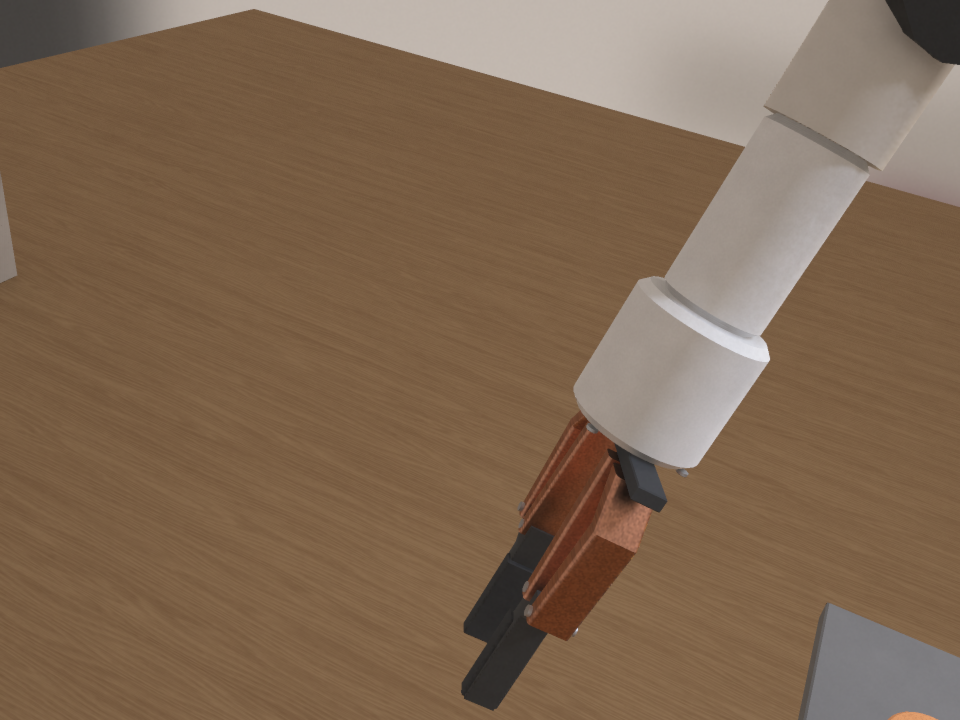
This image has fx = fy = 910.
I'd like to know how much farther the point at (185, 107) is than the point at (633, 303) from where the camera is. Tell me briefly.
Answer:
402cm, approximately.
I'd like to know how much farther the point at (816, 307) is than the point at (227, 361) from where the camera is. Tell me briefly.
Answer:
82cm, approximately.
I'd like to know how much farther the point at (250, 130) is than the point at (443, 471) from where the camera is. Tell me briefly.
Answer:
181cm, approximately.
